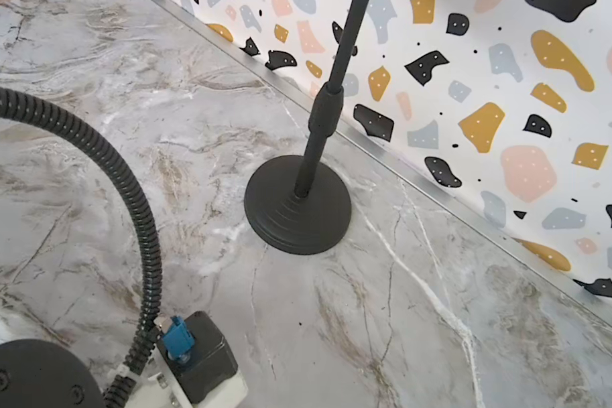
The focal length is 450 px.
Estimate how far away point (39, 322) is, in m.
0.394
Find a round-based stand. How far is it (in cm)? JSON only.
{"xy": [302, 227], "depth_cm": 45.6}
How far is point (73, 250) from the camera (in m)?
0.435
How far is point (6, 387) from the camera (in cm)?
13.5
